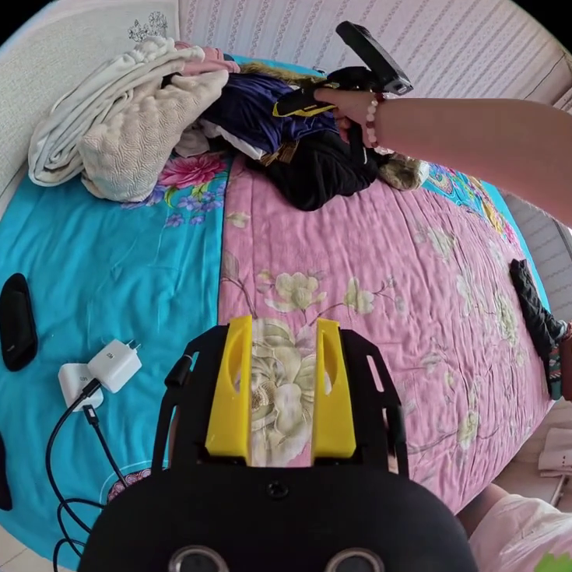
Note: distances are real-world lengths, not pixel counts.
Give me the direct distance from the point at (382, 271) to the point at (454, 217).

About 49 centimeters.

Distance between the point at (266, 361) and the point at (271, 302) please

About 8 centimeters.

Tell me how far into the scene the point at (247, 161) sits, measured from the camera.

About 40 centimeters.

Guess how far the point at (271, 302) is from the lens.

About 30 centimeters.

